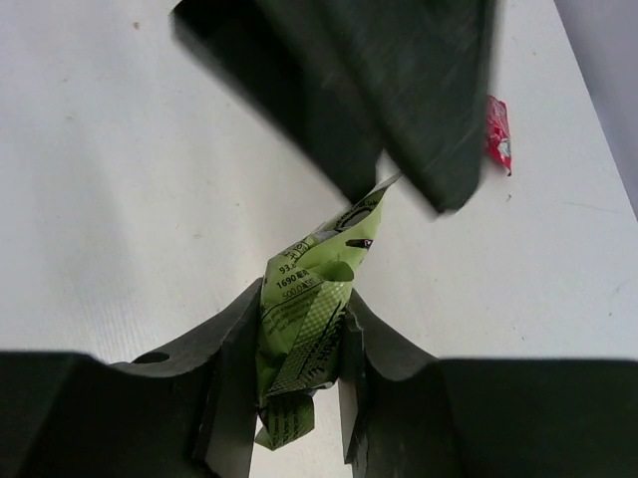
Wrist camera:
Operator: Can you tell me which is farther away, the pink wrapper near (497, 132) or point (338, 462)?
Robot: the pink wrapper near (497, 132)
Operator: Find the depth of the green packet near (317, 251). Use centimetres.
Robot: 12.3 centimetres
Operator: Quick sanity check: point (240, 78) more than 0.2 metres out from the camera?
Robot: no
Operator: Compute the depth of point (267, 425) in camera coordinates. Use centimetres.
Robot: 12.3 centimetres
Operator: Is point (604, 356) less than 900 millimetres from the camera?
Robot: yes
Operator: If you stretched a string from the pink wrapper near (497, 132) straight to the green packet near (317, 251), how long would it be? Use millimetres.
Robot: 349 millimetres
